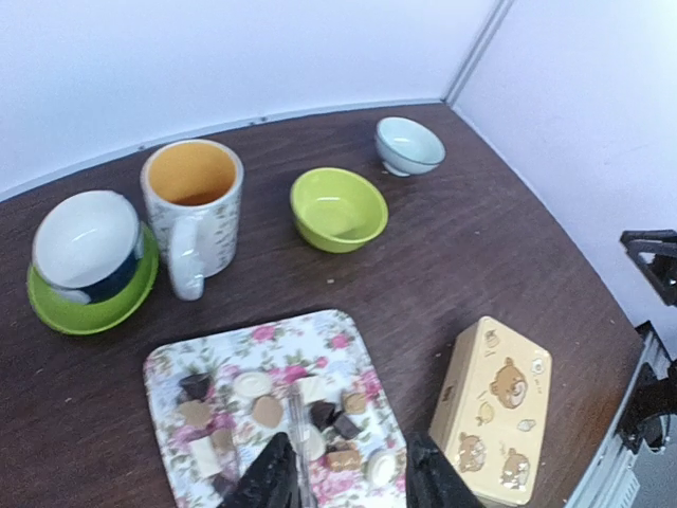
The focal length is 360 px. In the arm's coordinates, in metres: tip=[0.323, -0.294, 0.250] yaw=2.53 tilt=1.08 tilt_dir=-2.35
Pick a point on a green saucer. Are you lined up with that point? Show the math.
Green saucer: pixel (65, 316)
Going straight down, the gripper lands at: (269, 472)
Gap right in the picture ≈ -0.224 m
Gap up in the picture ≈ 0.103 m
Picture right, in the arm's axes = (cos(yaw), sin(yaw)) = (cos(2.53), sin(2.53)) = (-0.819, 0.574)
Picture up, in the arm's axes = (-sin(yaw), cos(yaw)) = (-0.574, -0.819)
Move = gap right × picture right + gap up × picture up = -0.224 × (-0.819, 0.574) + 0.103 × (-0.574, -0.819) = (0.124, -0.213) m
New position = tip + move = (0.323, -0.294) + (0.124, -0.213) = (0.447, -0.507) m
Length of the move = √(0.124² + (-0.213)²) = 0.246 m
Lined up (within 0.02 m)? 0.246 ≥ 0.02, so no
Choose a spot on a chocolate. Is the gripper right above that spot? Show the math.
Chocolate: pixel (196, 385)
Going straight down, the gripper lands at: (269, 472)
Gap right in the picture ≈ -0.074 m
Gap up in the picture ≈ 0.065 m
Picture right, in the arm's axes = (cos(yaw), sin(yaw)) = (cos(2.53), sin(2.53)) = (-0.819, 0.574)
Picture up, in the arm's axes = (-sin(yaw), cos(yaw)) = (-0.574, -0.819)
Move = gap right × picture right + gap up × picture up = -0.074 × (-0.819, 0.574) + 0.065 × (-0.574, -0.819) = (0.023, -0.096) m
New position = tip + move = (0.323, -0.294) + (0.023, -0.096) = (0.346, -0.390) m
Length of the move = √(0.023² + (-0.096)²) = 0.099 m
Lined up (within 0.02 m)? 0.099 ≥ 0.02, so no
